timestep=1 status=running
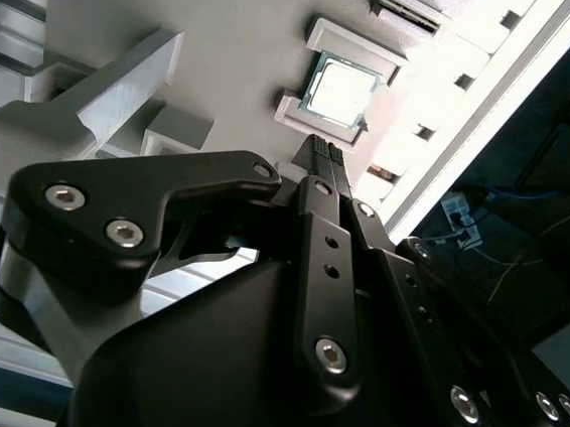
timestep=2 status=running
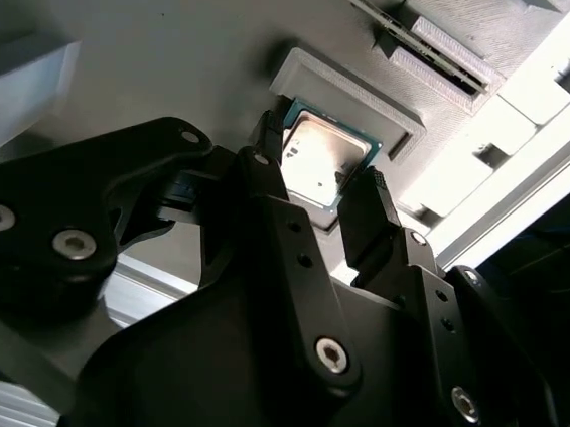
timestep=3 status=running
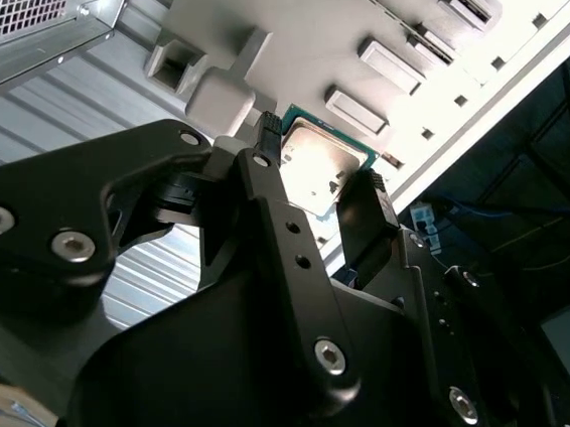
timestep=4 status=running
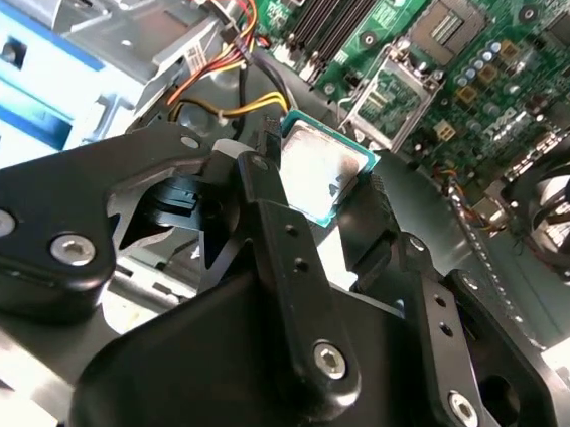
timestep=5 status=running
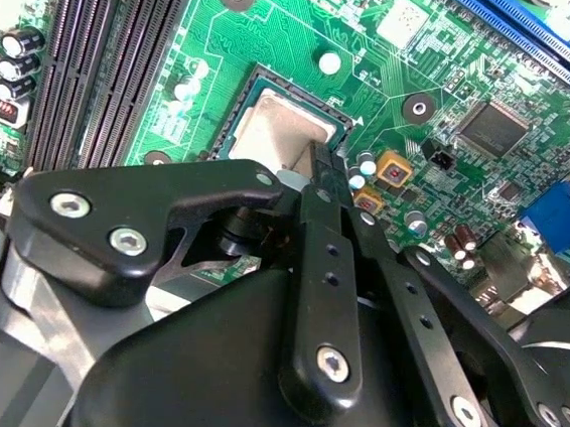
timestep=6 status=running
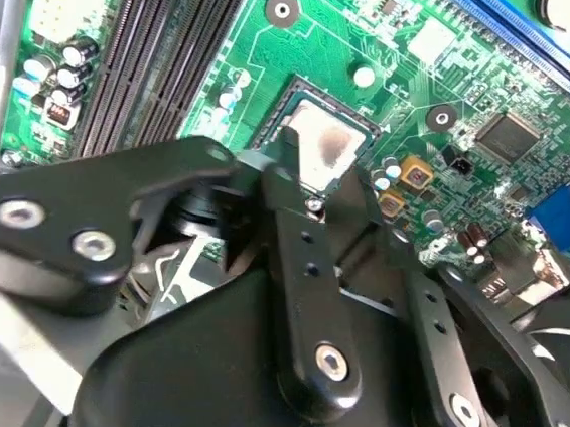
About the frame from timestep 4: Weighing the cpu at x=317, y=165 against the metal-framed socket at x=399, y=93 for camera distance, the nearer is the cpu.
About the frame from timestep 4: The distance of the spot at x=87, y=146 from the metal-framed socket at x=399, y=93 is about 256 millimetres.
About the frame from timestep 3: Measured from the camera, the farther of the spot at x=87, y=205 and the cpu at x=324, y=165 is the cpu at x=324, y=165.
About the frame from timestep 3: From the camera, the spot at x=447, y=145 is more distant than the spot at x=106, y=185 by 293 millimetres.
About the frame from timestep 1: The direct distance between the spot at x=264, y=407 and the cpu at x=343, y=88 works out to 202 millimetres.
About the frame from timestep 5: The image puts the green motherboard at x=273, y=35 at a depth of 134 millimetres.
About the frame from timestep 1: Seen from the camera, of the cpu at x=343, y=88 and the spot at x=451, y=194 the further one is the spot at x=451, y=194.
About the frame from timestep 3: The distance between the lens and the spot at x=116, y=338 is 61 millimetres.
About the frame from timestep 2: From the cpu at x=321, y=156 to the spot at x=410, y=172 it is 43 millimetres.
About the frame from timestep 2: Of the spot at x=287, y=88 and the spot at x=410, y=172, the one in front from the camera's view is the spot at x=287, y=88.
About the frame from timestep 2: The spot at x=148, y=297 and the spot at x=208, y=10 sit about 163 millimetres from each other.
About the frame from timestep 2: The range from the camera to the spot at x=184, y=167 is 106 millimetres.
